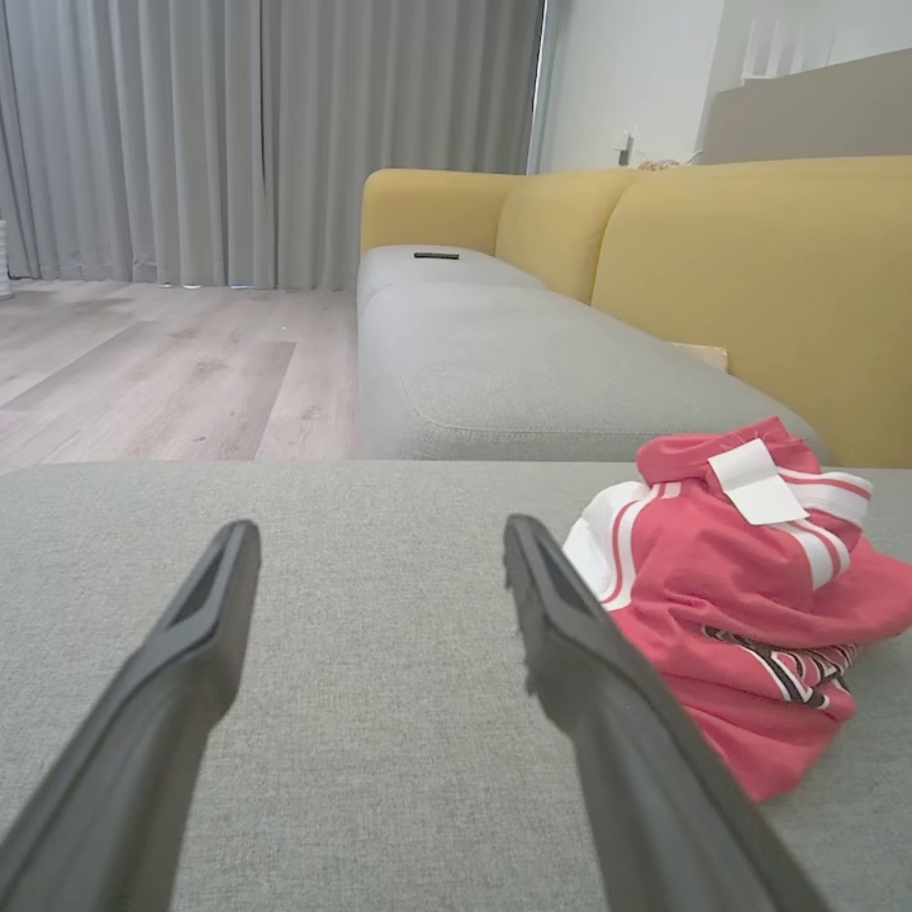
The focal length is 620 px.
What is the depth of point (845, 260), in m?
0.821
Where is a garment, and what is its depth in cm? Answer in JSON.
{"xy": [747, 603], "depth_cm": 25.6}
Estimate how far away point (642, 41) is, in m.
2.152
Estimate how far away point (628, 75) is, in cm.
224.4
